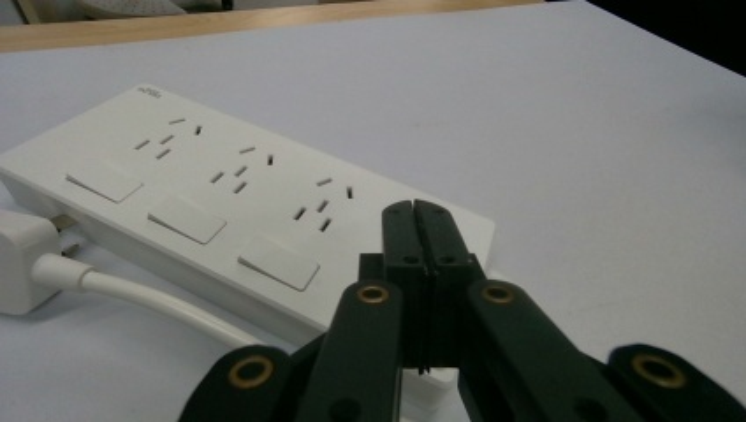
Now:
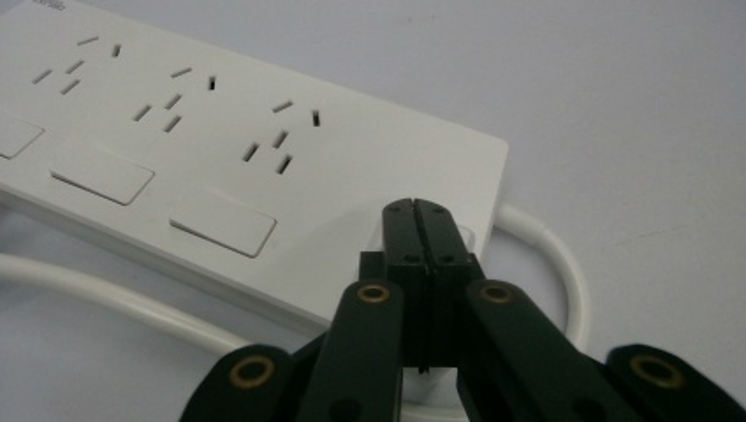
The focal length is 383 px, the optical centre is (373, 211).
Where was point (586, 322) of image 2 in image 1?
hidden
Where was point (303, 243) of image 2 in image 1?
[339, 284]
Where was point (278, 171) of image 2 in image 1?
[321, 229]
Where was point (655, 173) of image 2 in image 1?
[610, 256]
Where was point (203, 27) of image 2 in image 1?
[255, 116]
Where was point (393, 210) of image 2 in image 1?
on the gripper
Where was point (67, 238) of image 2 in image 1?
[139, 270]
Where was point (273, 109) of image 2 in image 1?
[317, 183]
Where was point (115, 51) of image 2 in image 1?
[197, 131]
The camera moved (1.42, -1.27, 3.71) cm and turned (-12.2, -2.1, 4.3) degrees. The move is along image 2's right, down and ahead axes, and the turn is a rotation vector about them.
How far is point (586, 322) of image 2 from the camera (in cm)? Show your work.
Match in image 1: hidden, so can't triangulate
Depth by eye ≈ 12.4 cm
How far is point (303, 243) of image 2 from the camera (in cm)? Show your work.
Match in image 1: (339, 284)
Lens distortion: small
Without the rotation = (339, 284) rotated by (12.2, 2.1, -4.3) degrees = (356, 203)
Parallax in x = 356 - 303 = 53 px
Pixels from centre = 356 - 373 = -17 px
Depth = (focal length * move right - pixels from centre * move ahead) / parallax = (383 * 1.42 - (-17) * 3.71) / 53 = (543.86 - (-63.07)) / 53 = 606.93 / 53 = 11.5 cm
